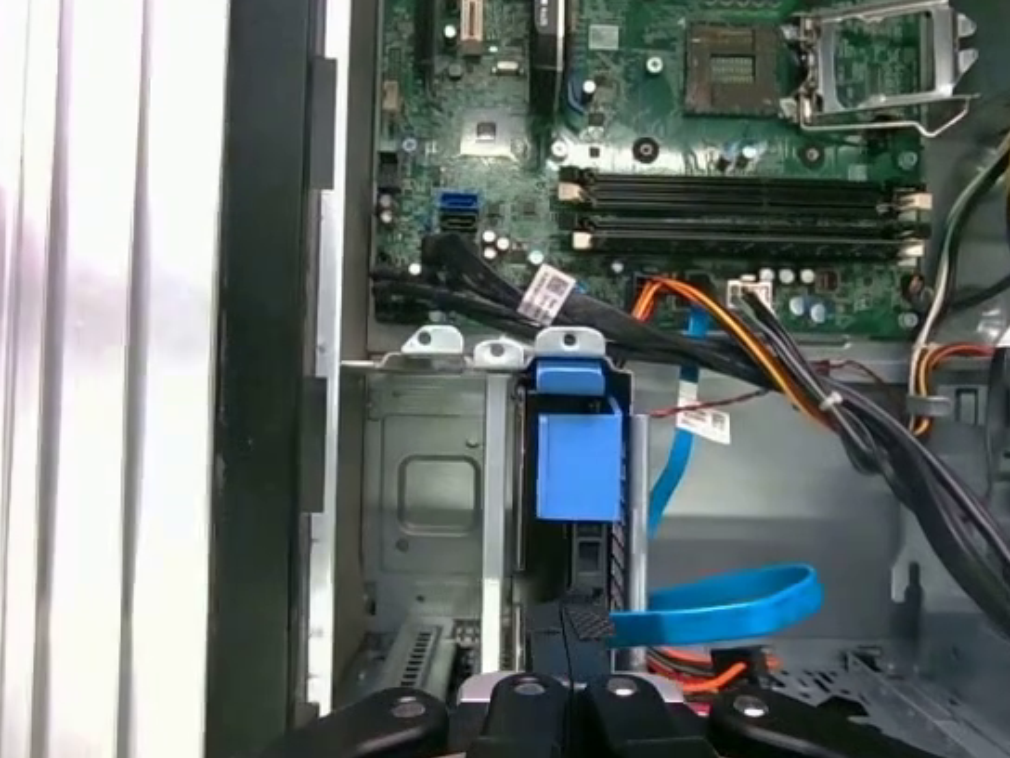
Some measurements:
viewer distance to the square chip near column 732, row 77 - 33.0 centimetres
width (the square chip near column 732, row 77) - 4.0 centimetres
